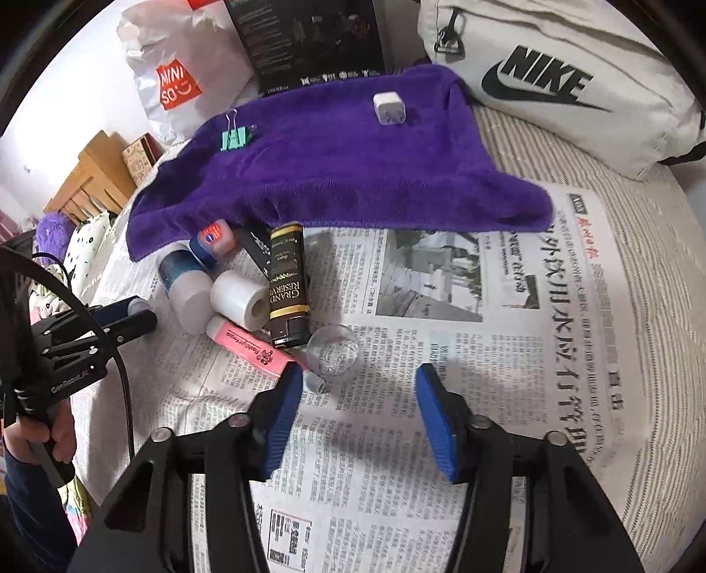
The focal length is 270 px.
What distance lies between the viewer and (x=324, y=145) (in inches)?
9.15

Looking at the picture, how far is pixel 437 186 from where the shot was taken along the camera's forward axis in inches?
5.49

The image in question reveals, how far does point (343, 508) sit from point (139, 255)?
0.31 metres

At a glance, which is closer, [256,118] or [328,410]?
[328,410]

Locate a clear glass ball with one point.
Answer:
(333, 350)

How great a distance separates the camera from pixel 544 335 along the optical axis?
0.12 metres

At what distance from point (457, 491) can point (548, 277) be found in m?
0.13

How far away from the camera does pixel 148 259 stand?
227mm

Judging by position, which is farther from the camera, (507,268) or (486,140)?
(486,140)

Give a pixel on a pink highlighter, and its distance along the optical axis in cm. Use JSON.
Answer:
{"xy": [247, 344], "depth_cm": 14.5}

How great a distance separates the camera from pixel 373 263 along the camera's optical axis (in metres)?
0.17

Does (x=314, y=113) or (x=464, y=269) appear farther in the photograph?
(x=314, y=113)

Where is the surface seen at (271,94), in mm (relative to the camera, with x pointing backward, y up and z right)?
(-347, 351, -150)

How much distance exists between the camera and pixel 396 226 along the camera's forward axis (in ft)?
0.57

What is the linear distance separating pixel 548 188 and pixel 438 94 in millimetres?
156

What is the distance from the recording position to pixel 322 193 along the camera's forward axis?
16.0 centimetres

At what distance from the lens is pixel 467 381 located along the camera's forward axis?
0.12 metres

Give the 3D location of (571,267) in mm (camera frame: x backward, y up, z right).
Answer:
(-135, 21, 137)

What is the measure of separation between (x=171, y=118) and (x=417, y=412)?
539mm
